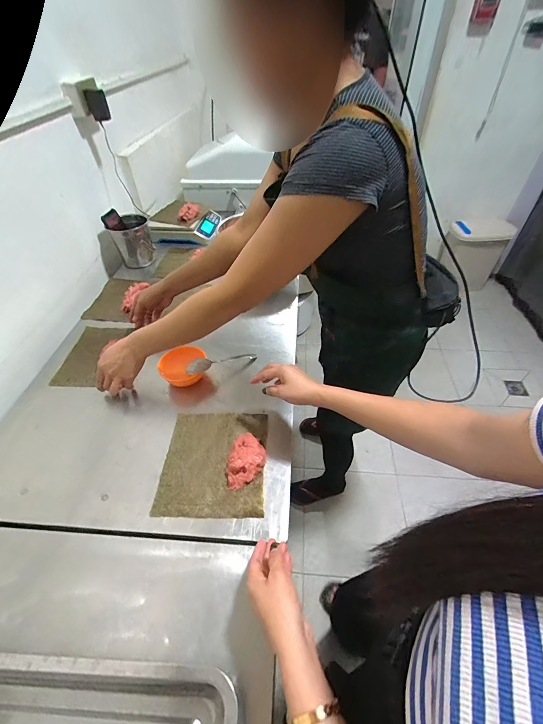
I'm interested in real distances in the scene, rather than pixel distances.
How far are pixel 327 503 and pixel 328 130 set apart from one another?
1231mm

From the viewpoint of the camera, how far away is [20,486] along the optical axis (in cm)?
57.0

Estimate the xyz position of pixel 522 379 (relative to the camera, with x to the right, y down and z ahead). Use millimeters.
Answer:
(1317, 90, 1685)

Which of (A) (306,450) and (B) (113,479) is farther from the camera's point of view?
(A) (306,450)

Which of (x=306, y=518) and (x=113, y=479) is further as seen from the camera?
(x=306, y=518)

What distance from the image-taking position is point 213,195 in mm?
1458

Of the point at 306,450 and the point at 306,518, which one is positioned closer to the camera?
the point at 306,518

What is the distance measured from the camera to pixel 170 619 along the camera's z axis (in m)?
0.447

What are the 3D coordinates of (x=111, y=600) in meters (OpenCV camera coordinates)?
(-0.233, 0.347, 0.466)

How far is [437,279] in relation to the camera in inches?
28.06

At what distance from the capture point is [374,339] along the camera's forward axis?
0.747m

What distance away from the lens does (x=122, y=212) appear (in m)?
1.091

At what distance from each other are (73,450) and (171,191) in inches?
48.37

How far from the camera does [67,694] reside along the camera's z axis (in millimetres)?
387

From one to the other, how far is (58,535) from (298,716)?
44.2cm

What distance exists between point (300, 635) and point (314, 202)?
522 mm

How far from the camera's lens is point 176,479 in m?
0.568

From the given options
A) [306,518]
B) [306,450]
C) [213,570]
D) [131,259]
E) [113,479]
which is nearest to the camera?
[213,570]

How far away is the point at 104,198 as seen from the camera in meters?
1.046

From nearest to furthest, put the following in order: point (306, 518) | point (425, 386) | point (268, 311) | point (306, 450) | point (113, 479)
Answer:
point (113, 479) → point (268, 311) → point (306, 518) → point (306, 450) → point (425, 386)

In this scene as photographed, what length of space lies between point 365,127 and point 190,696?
0.742 meters

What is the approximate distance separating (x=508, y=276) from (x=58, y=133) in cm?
240.6

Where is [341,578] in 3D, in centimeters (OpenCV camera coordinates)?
(24.5, 75.6, 111.9)
